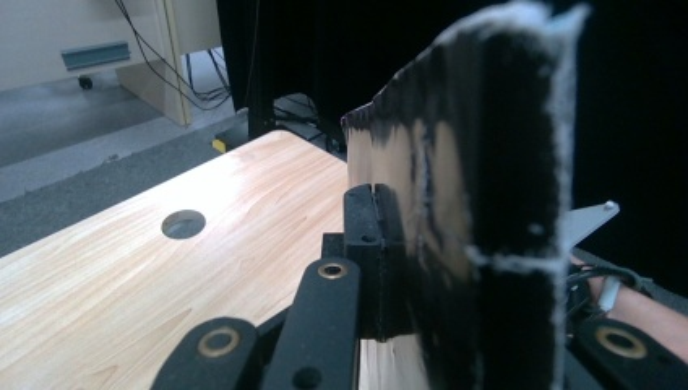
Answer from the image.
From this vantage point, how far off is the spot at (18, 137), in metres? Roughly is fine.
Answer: 1.43 metres
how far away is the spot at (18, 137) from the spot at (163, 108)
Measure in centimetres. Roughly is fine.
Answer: 56 centimetres
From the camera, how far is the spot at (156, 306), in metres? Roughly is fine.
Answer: 0.34 metres
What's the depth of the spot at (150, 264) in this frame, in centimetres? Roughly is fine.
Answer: 38 centimetres
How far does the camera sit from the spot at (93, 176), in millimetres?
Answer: 1319 millimetres
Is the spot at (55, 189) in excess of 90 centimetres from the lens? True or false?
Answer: true
